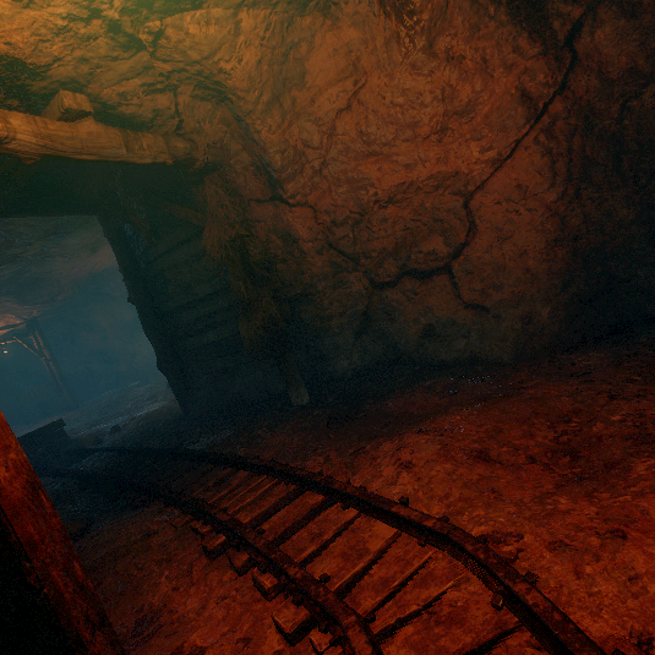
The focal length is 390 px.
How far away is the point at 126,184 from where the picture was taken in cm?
612

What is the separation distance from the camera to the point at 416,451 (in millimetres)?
3128

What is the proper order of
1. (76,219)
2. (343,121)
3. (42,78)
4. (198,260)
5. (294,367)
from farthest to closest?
(76,219) > (198,260) > (294,367) > (343,121) > (42,78)

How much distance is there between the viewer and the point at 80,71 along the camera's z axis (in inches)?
161

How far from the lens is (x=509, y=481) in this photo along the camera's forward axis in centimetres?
255

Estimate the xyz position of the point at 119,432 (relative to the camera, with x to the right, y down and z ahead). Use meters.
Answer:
(-4.80, 2.44, 8.63)

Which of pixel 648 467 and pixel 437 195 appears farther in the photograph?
pixel 437 195

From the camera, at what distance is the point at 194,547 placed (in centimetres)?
310

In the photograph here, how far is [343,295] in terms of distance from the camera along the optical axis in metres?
6.19

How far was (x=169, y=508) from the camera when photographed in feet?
12.4

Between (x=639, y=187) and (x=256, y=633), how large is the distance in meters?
5.32

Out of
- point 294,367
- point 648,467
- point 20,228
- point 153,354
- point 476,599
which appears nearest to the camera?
point 476,599

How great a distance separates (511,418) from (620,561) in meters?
1.56

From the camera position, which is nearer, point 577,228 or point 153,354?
point 577,228

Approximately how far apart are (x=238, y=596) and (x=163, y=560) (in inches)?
39.3

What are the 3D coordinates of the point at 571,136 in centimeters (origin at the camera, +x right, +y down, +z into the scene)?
(249, -194, 429)

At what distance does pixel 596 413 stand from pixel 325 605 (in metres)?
2.38

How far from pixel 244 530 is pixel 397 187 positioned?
4304mm

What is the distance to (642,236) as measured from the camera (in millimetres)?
4432

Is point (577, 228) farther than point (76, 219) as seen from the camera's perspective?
No

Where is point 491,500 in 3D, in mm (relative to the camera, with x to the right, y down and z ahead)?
(998, 1062, 2382)

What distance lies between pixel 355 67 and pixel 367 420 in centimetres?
424

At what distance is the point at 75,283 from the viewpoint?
14.7 meters
